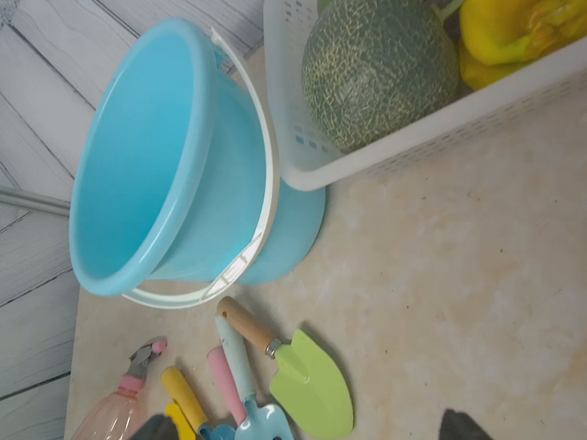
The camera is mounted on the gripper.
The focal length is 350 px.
Using the usual image convention with the origin at the top-left corner, which has a smaller row index: the melon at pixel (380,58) or the green trowel?
Answer:
The melon.
If they were exactly equal in size, which would fill more of the frame: the melon or the green trowel?
Answer:
The melon.
Moving the green trowel and the melon only sideways so that one eclipses the other as seen from the camera, which does the eclipsing, the melon or the green trowel?
Answer:
The melon.
From the wrist camera's view, which side of the melon faces away from the gripper: left or right?
Answer:
Right.
To crop the green trowel out of the photo while keeping the melon, which edge should you trim from: top or bottom?
Answer:
Bottom.
